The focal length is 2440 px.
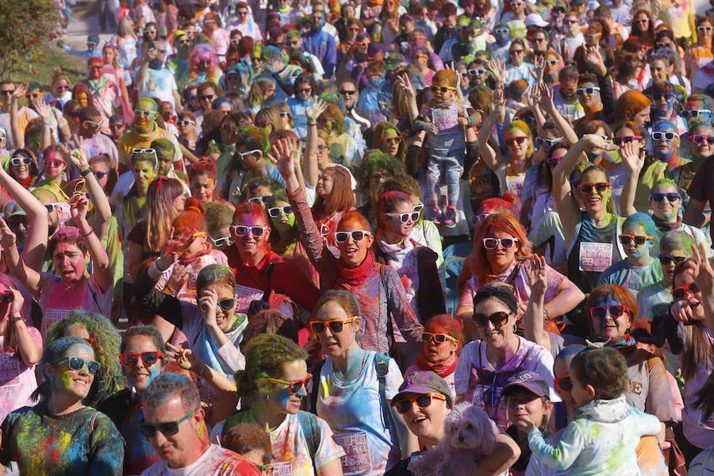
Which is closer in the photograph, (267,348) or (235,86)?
(267,348)

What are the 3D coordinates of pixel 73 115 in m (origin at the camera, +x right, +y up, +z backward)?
(-3.09, 1.34, -26.59)

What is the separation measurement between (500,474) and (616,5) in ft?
92.9

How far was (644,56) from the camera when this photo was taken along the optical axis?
29.2 metres

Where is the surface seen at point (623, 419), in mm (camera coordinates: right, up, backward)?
(1081, -736, -9898)

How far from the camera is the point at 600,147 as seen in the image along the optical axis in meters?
16.7

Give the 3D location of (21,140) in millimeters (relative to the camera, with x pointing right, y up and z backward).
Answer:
(-3640, 1053, -26406)

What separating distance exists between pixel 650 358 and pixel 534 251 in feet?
13.6

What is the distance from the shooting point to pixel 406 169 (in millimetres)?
22156

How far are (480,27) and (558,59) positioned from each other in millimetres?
5650

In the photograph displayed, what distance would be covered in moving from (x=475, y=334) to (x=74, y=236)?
2.65 metres

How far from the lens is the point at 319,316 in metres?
12.2

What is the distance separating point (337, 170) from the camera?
18.1 m

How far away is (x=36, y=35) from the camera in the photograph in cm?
4397

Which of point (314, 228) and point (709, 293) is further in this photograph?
point (314, 228)

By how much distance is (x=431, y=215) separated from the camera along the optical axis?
2173cm

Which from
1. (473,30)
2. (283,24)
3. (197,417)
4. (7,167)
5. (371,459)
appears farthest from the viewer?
(283,24)

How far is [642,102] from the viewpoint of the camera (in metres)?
21.6

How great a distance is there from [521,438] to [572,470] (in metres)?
0.81

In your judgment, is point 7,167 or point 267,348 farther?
point 7,167

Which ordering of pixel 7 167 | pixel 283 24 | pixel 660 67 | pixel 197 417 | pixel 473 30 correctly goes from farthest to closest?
1. pixel 283 24
2. pixel 473 30
3. pixel 660 67
4. pixel 7 167
5. pixel 197 417

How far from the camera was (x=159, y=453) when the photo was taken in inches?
367

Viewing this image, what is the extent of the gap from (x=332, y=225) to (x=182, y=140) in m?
8.65
